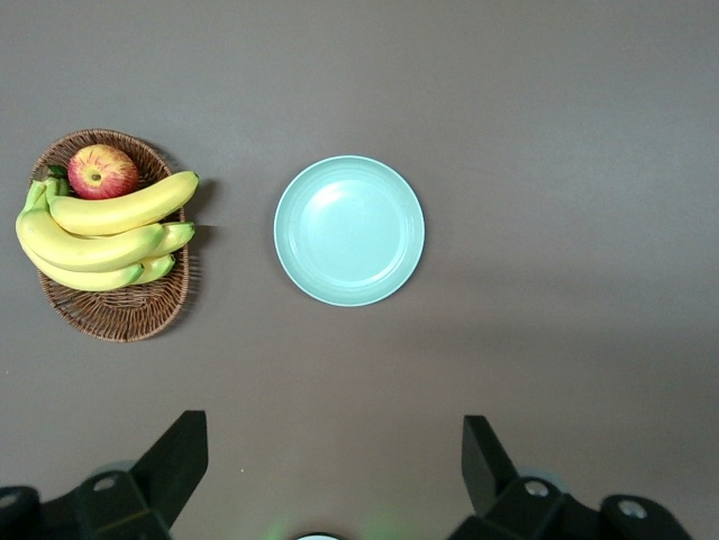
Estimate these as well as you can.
- State the distance between the gripper fingertips and the mint-green plate @ (349, 232). Use centimeters. Digits only.
= 44.8
